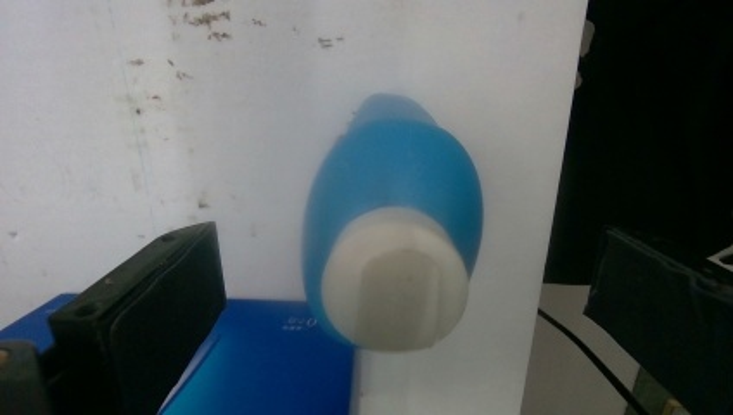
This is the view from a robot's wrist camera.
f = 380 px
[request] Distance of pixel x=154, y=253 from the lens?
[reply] 76 millimeters.
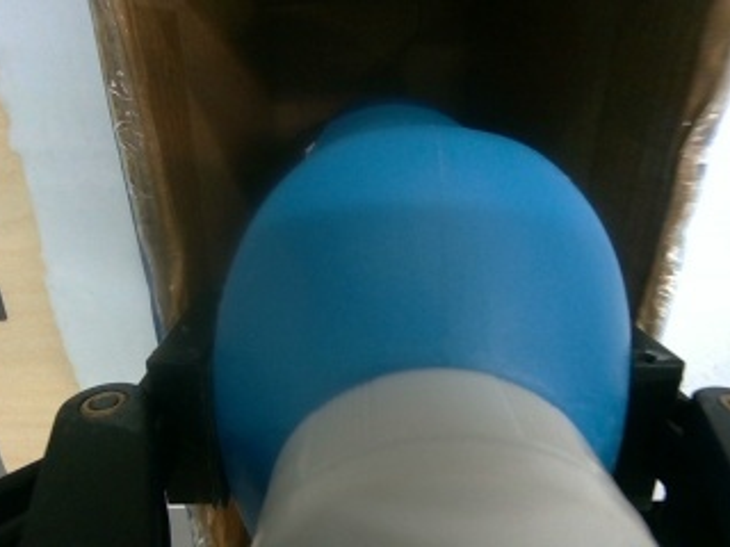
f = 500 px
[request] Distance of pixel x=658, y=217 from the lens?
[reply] 92 millimeters.
